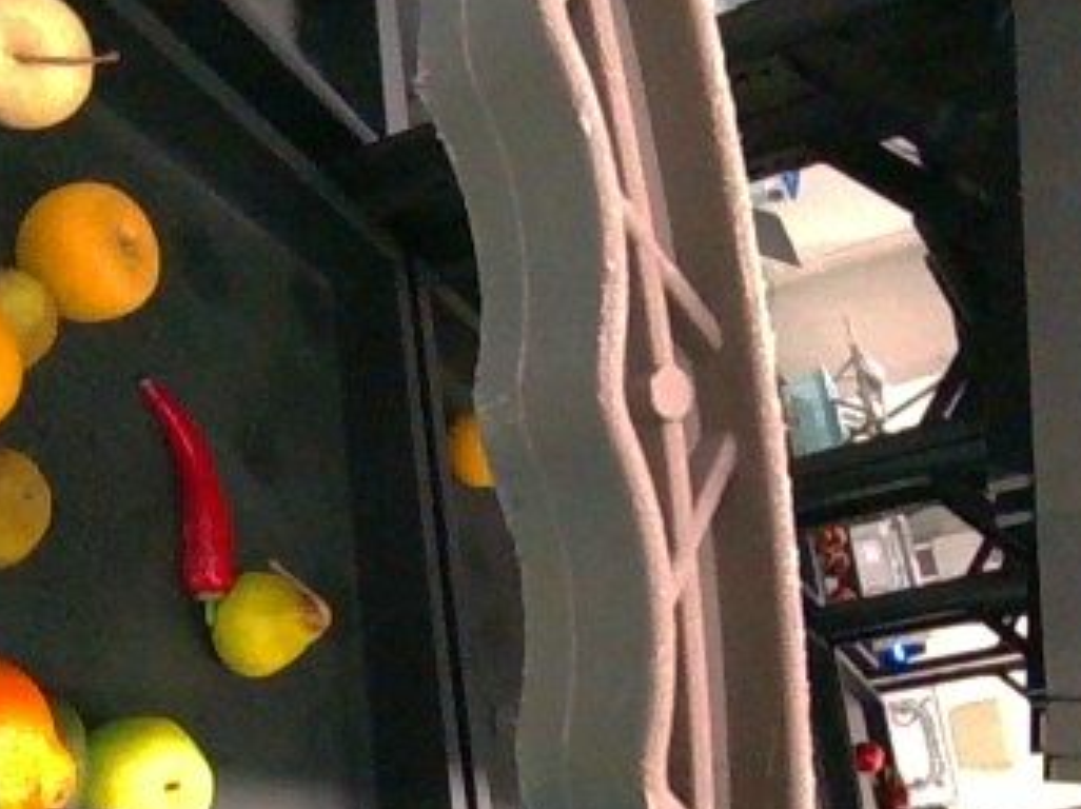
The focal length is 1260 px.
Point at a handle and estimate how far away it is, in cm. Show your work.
Pixel: (617, 453)
Opposite edges: (523, 582), (794, 556)
Size in pixels = sqrt((794 - 523)^2 + (582 - 556)^2) = 272 px
Real size: about 1.6 cm
Distance from the camera = focal length * real size / size in pixels = 1260 * 1.6 / 272 = 7.4 cm
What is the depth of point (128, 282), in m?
0.747
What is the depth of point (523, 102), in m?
0.071
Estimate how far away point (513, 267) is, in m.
0.072
